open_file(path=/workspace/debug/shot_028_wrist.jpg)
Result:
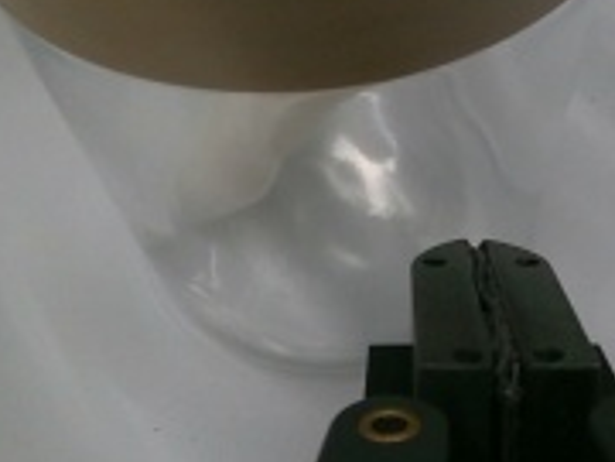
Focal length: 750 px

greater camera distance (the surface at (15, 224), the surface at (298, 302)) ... The surface at (15, 224)
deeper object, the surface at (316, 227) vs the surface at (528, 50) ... The surface at (528, 50)
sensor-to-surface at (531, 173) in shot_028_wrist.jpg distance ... 15.8 centimetres
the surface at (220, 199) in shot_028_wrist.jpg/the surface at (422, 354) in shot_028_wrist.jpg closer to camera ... The surface at (422, 354) in shot_028_wrist.jpg
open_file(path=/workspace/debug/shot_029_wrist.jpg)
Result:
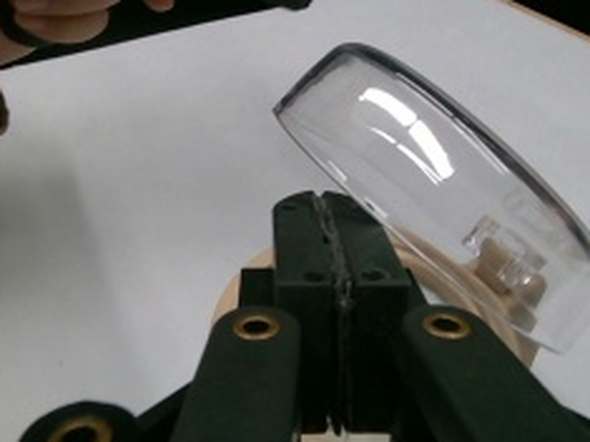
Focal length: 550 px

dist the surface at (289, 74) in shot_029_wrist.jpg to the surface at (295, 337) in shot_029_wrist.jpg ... 37.5 centimetres
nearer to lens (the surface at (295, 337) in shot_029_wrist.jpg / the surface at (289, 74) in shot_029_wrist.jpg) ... The surface at (295, 337) in shot_029_wrist.jpg
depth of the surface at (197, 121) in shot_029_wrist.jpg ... 37.4 centimetres
